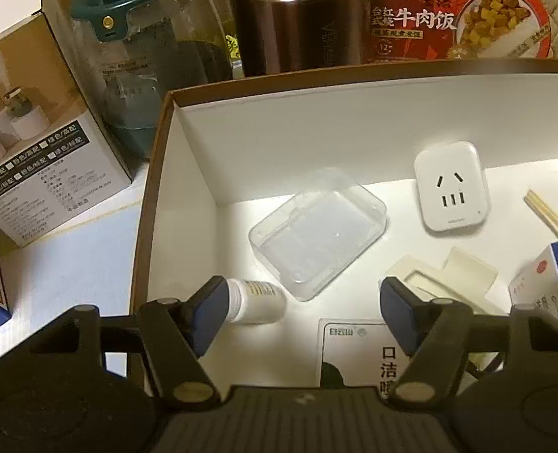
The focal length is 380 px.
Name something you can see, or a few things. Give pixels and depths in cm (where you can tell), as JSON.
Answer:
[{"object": "white-lined box", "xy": [366, 123], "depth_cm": 23.3}, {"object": "clear plastic case", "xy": [321, 233]}, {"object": "white plug adapter", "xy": [453, 187], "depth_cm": 23.4}, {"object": "small white bottle", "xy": [257, 302]}]

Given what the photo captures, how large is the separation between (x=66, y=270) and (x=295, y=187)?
0.204 meters

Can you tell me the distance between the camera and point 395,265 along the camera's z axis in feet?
0.833

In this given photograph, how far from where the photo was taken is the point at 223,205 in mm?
297

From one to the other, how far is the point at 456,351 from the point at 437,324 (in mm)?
13

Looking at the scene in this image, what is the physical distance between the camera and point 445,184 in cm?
23.7

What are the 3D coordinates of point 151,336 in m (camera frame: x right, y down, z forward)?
(-0.030, 0.026, 0.084)

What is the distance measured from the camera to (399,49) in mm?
318

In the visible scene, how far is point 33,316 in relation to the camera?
26.3cm

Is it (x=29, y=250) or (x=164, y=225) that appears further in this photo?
(x=29, y=250)

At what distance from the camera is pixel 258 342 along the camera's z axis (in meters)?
0.241

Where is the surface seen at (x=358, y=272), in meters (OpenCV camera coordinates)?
(0.055, 0.032, 0.258)

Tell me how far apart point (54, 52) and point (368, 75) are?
0.662 feet

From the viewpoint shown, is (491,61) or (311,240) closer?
(491,61)

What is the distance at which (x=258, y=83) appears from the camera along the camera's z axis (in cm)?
20.4

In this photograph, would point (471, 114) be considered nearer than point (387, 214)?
Yes

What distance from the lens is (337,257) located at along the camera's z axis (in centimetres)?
26.5

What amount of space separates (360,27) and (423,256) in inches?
7.12
